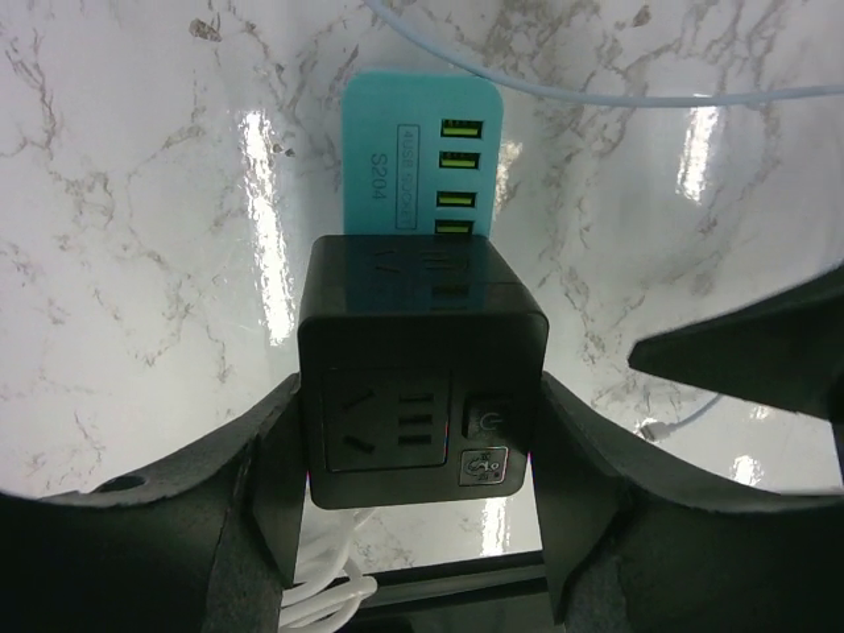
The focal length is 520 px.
1. Is the teal power strip at (x=420, y=132) more than 70 millimeters wide, edge to edge?
(A) Yes
(B) No
(B) No
